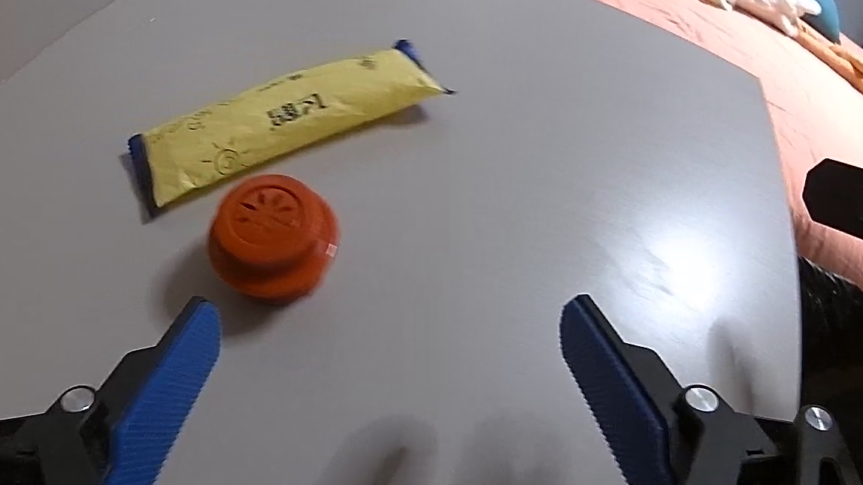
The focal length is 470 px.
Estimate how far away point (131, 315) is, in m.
0.150
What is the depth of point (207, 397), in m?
0.135
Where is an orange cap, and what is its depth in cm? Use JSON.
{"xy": [272, 249], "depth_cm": 13.8}
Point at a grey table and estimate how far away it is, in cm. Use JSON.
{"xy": [504, 161], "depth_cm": 21.2}
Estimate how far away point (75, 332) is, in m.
0.142
